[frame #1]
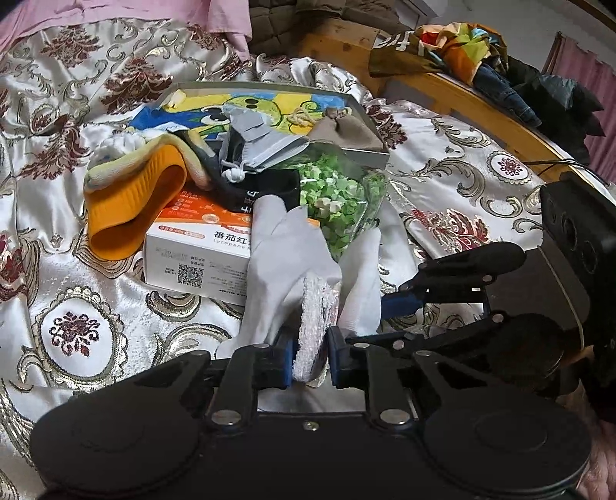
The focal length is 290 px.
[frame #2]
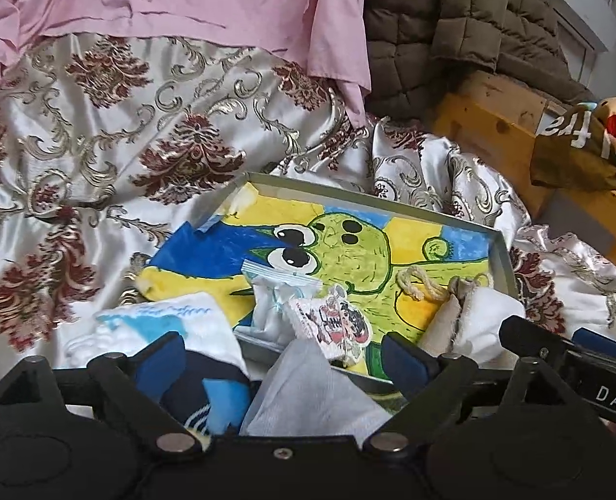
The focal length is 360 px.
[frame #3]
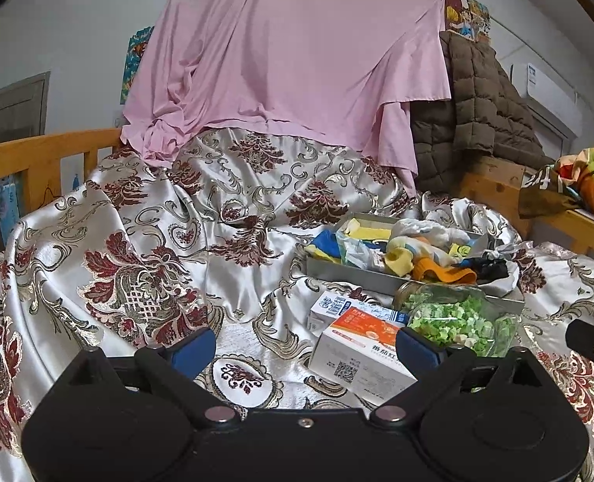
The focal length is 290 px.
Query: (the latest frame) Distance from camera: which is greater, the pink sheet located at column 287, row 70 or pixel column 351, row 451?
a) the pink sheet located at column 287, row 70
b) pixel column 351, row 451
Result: a
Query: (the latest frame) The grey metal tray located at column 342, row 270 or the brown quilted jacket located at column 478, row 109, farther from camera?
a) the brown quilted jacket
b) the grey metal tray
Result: a
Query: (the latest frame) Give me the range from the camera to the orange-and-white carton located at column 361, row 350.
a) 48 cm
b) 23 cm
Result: b
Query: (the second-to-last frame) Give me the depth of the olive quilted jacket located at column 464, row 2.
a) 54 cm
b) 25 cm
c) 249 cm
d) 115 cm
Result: a
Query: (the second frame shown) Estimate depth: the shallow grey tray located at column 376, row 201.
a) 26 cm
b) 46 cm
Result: b
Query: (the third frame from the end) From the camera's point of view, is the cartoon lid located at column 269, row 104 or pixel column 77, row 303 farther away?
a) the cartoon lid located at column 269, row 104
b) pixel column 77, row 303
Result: a
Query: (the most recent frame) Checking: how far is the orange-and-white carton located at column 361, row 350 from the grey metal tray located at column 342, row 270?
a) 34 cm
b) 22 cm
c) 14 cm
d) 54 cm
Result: b
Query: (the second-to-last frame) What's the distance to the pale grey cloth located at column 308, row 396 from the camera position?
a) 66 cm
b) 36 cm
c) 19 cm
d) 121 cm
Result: c
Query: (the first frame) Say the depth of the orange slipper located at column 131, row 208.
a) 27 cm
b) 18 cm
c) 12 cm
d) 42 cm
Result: b
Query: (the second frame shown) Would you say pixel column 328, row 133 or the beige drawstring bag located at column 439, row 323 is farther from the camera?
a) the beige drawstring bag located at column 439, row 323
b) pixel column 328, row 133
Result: b
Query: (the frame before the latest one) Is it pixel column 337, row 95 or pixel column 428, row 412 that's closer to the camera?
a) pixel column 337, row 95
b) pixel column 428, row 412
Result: b
